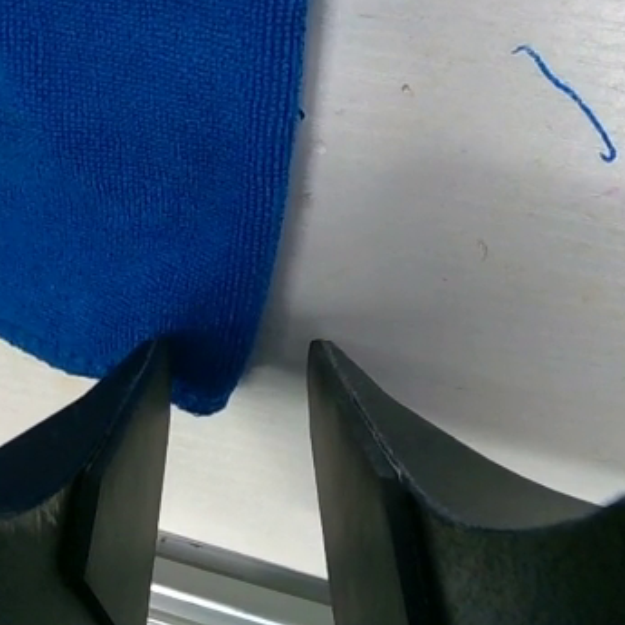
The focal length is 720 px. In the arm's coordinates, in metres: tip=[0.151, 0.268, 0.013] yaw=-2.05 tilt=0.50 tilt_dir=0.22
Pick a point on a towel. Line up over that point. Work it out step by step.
Towel: pixel (15, 64)
Where the gripper would land: (241, 351)
Offset right in the image ≈ -0.043 m
Offset up in the image ≈ 0.057 m
Image right, in the arm's axes = (cos(yaw), sin(yaw)) = (cos(-2.05), sin(-2.05)) = (-0.461, -0.887)
Image up, in the arm's axes = (-sin(yaw), cos(yaw)) = (0.887, -0.461)
Move = offset right × image right + offset up × image up = -0.043 × (-0.461, -0.887) + 0.057 × (0.887, -0.461) = (0.070, 0.012) m
New position = tip + move = (0.151, 0.268) + (0.070, 0.012) = (0.221, 0.280) m
Distance to move = √(0.070² + 0.012²) = 0.071 m
Lined up to begin with (within 0.02 m)? 0.071 ≥ 0.02, so no
